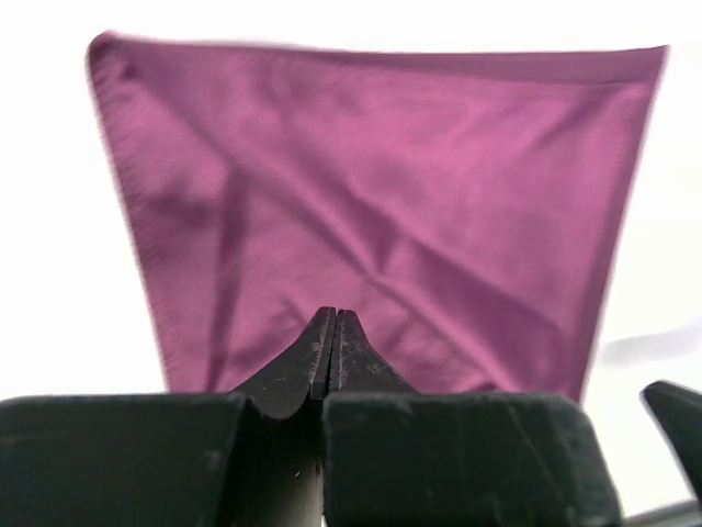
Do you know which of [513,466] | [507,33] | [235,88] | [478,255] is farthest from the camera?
[478,255]

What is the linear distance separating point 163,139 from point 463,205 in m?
0.136

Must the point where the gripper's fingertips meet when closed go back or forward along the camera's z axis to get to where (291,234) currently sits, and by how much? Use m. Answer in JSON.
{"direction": "forward", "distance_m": 0.041}

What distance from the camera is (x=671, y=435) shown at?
0.230 m

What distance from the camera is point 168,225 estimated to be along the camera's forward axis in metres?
0.174

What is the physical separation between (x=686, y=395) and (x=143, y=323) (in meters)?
0.276

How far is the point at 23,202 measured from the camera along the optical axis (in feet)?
0.511

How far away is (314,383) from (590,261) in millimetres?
222

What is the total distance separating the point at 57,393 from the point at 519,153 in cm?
23.7

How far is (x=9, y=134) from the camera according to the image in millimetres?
147

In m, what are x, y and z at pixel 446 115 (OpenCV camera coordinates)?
(0.041, -0.068, 0.191)

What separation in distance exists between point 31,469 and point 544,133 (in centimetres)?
22.7

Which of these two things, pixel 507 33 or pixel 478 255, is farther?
pixel 478 255

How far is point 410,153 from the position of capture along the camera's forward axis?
7.57 inches

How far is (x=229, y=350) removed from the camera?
20.3 centimetres

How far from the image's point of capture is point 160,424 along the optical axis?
0.032 m

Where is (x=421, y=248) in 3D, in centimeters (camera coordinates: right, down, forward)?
(3.3, -1.0, 21.3)

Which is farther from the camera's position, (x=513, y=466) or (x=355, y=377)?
(x=355, y=377)

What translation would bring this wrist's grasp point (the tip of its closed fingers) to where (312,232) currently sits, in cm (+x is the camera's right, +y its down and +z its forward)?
(-1.3, -3.3, 4.4)

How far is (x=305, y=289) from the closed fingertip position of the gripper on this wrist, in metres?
0.057

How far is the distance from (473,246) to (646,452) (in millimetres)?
273

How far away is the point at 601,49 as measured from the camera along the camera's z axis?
200 mm

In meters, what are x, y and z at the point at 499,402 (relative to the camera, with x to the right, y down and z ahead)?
(0.011, 0.010, 0.033)

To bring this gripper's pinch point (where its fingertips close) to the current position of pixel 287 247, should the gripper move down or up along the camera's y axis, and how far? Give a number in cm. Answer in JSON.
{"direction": "up", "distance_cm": 2.6}

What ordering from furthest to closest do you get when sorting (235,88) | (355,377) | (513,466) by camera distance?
(235,88)
(355,377)
(513,466)

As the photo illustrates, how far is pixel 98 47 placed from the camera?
0.476 feet

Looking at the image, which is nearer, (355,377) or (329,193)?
(355,377)
